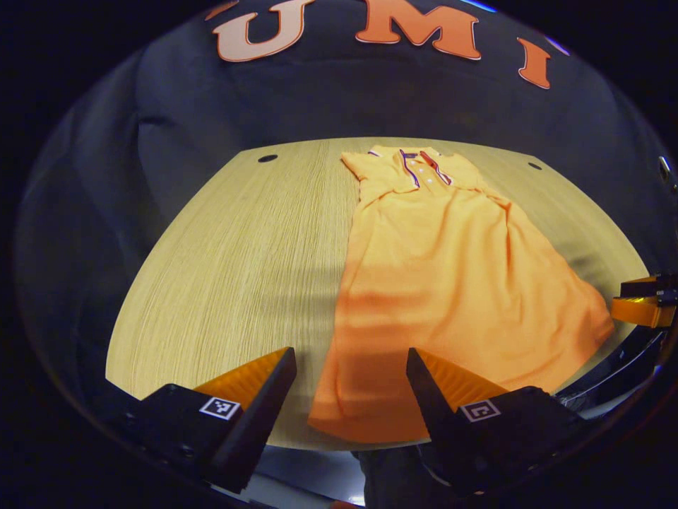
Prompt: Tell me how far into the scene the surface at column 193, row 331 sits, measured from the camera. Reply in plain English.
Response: Maybe 8.2 inches.

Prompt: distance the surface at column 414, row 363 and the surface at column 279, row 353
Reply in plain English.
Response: 3.5 inches or so.

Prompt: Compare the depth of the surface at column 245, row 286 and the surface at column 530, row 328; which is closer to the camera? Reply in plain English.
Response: The surface at column 530, row 328, by the look of it.

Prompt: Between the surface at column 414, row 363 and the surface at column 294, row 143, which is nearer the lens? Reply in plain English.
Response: The surface at column 414, row 363 sits closer.

